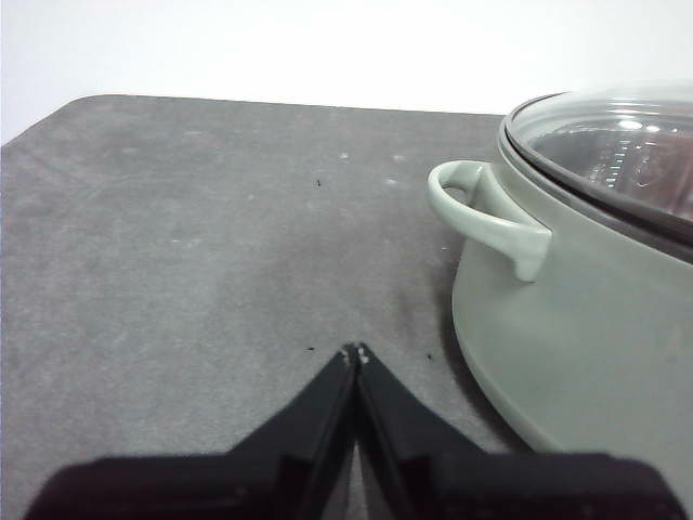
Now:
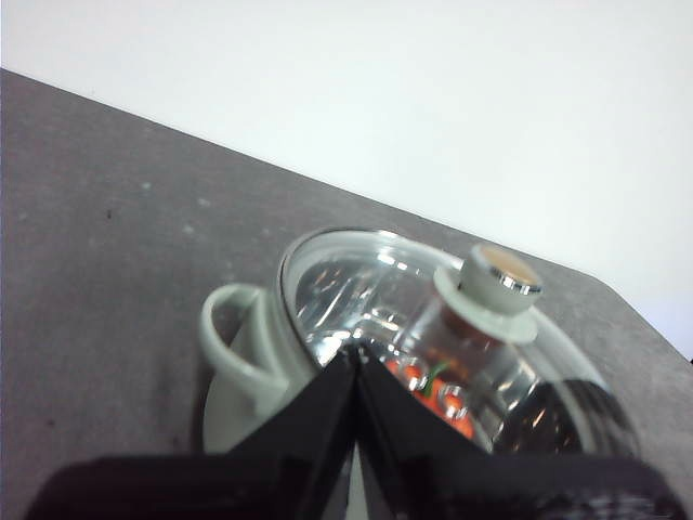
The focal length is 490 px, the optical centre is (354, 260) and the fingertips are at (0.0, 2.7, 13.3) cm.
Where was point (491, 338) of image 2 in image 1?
out of view
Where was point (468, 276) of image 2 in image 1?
out of view
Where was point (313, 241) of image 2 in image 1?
[530, 110]
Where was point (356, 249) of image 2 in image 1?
[591, 119]
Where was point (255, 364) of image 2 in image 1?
[505, 219]
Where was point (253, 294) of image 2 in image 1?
[478, 168]
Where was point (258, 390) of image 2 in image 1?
[515, 243]
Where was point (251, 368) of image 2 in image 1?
[502, 221]
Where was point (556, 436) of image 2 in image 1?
out of view
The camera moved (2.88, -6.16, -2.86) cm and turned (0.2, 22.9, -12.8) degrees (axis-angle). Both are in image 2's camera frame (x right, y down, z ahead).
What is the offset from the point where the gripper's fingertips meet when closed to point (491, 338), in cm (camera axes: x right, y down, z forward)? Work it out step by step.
Match in image 1: out of view, so can't triangulate
Depth by eye ≈ 27.3 cm
Right of the camera = (x - centre x) * depth / focal length = (491 - 354) * 27.3 / 490 = 7.6 cm
Down from the camera = (y - centre y) * depth / focal length = (338 - 260) * 27.3 / 490 = 4.3 cm
Offset = (right, down, depth) - fingertips = (7.6, 4.3, 27.3) - (0.0, 2.7, 13.3) = (7.6, 1.6, 14.0) cm
Would closing now pinch that exact spot? no
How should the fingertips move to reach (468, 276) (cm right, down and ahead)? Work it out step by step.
Match in image 1: out of view, so can't triangulate
Depth by eye ≈ 28.6 cm
Right of the camera = (x - centre x) * depth / focal length = (468 - 354) * 28.6 / 490 = 6.7 cm
Down from the camera = (y - centre y) * depth / focal length = (276 - 260) * 28.6 / 490 = 0.9 cm
Offset = (right, down, depth) - fingertips = (6.7, 0.9, 28.6) - (0.0, 2.7, 13.3) = (6.7, -1.8, 15.3) cm
Would closing now pinch that exact spot? no
